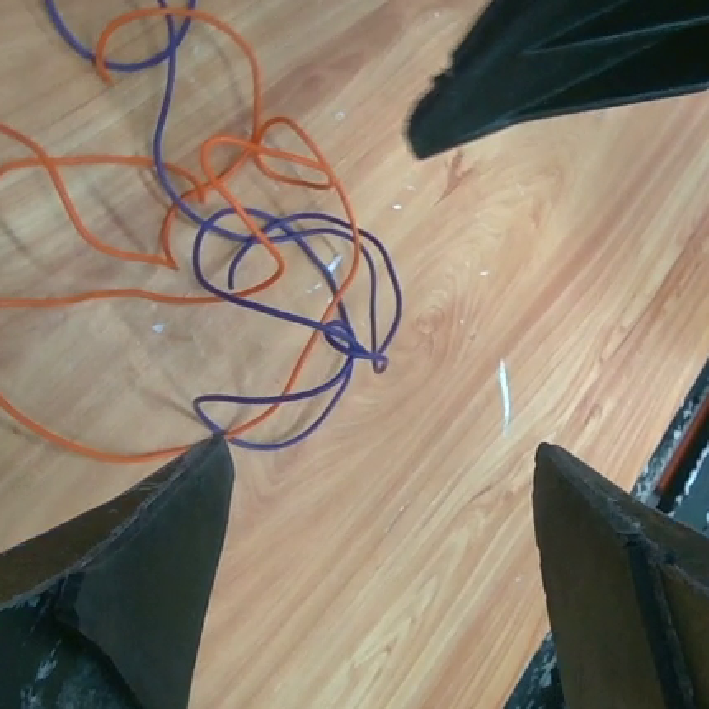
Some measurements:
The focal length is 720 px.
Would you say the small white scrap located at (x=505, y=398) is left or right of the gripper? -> Pretty sure it's right.
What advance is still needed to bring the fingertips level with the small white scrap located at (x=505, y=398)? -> Estimated 0.114 metres.
